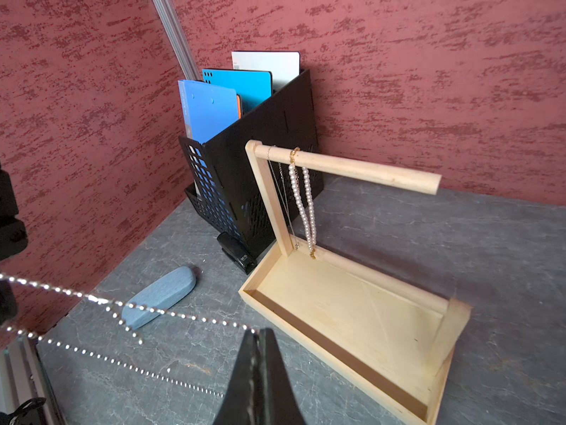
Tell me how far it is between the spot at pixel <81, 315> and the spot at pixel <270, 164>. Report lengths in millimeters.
551 mm
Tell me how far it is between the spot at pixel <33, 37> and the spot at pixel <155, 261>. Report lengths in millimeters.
506 mm
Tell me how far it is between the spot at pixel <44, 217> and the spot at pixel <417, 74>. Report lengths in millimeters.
829 mm
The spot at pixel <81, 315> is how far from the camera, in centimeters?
51.5 cm
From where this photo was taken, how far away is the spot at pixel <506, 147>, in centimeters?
45.3 cm
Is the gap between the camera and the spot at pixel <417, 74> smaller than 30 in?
yep
